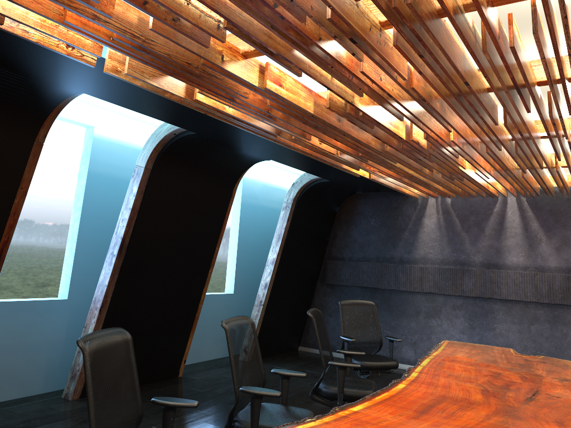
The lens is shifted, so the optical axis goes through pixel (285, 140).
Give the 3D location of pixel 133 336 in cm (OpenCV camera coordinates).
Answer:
(-188, 243, 606)

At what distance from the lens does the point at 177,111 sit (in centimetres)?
478

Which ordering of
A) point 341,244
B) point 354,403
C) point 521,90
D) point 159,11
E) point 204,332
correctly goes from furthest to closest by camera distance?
point 341,244
point 204,332
point 521,90
point 354,403
point 159,11

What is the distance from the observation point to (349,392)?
4.44 m

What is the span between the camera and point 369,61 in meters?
3.30

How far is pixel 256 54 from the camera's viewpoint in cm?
346

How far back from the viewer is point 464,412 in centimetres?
311

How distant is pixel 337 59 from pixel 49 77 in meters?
2.48

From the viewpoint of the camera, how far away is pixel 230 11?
2.60 m

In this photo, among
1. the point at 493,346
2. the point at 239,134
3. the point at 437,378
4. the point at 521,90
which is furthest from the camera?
the point at 493,346

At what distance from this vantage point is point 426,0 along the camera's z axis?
101 inches

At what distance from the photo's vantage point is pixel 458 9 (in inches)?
100

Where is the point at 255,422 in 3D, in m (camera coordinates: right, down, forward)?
(-0.21, 1.92, 3.32)

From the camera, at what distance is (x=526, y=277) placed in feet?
25.3

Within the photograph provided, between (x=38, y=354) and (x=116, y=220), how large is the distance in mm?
1839

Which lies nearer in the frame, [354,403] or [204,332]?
[354,403]

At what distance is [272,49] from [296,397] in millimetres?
5063

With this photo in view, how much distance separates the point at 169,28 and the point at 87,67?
3.99ft

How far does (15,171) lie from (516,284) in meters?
7.23

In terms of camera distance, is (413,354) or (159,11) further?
(413,354)

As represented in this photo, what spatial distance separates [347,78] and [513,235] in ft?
19.7

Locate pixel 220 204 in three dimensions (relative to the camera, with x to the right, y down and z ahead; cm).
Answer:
(-92, 91, 692)

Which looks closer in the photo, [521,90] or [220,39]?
[220,39]
